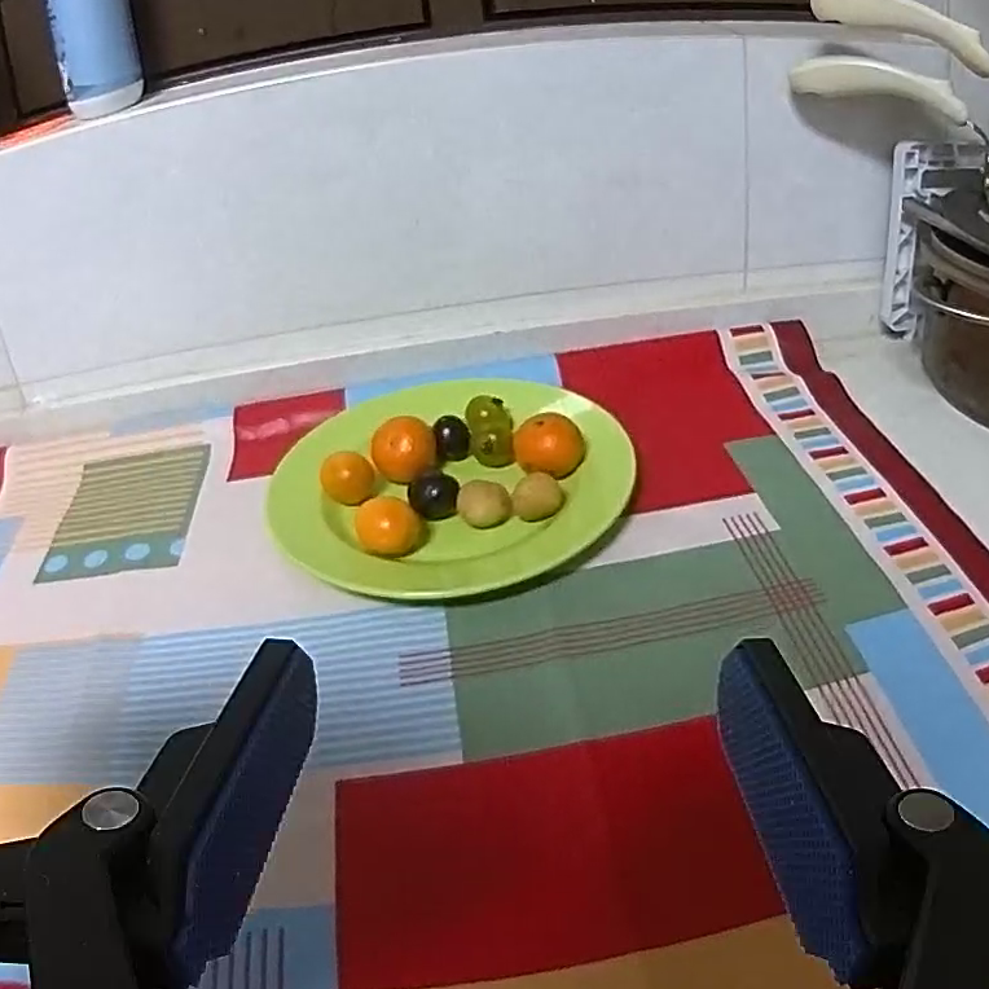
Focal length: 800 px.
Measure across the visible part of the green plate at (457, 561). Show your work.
Real span ≈ 21.5 cm
Edges: (267, 508), (635, 471)
Apparent span = √((635 - 267)² + (508 - 471)²) = 370 px
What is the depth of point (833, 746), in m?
0.086
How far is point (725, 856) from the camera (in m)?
0.262
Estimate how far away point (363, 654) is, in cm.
37.2
